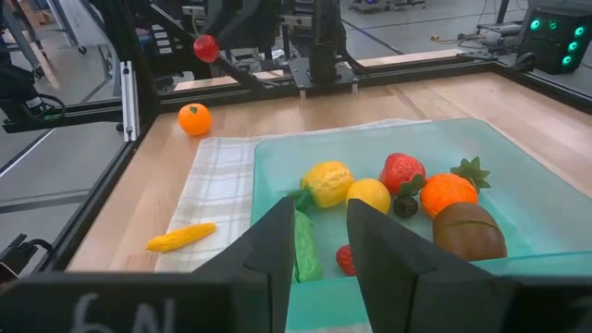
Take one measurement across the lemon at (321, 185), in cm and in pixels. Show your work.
Physical span ≈ 4.8 cm
Endpoints: (315, 164), (329, 207)
Apparent span = √((329 - 315)² + (207 - 164)²) = 45 px
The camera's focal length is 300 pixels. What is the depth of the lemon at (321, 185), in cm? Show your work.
Depth = focal length · physical span / apparent span = 300 · 4.8 / 45 = 32.0 cm
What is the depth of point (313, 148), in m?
0.338
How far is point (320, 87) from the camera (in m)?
0.594
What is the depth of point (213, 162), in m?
0.428
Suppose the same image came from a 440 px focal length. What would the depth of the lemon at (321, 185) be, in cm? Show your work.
Depth = focal length · physical span / apparent span = 440 · 4.8 / 45 = 46.9 cm
